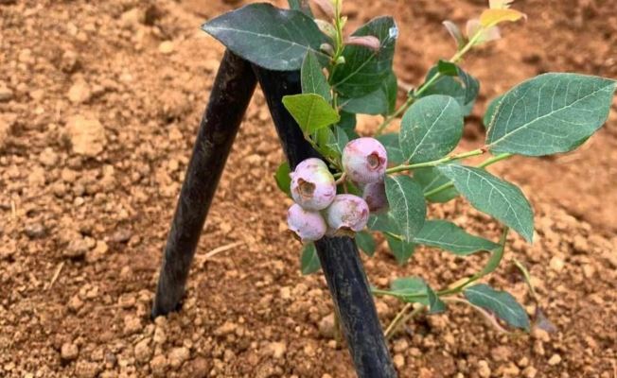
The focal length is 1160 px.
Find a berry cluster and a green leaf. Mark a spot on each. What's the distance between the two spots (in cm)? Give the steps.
Berry cluster: pixel (326, 198), depth ~ 31.6 cm
Green leaf: pixel (550, 114), depth ~ 33.6 cm
Difference across the image ~ 7.0 cm
Depth difference = 33.6 - 31.6 = 2.0 cm
Straight-line distance = sqrt(difference across the image**2 + depth difference**2) = sqrt(7.0**2 + 2.0**2) = 7.3 cm
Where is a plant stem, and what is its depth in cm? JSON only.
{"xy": [428, 84], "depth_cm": 43.7}
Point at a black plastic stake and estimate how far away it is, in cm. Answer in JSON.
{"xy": [202, 176], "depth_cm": 43.4}
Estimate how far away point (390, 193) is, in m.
0.332
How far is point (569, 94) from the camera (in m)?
0.333
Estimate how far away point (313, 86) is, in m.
0.334
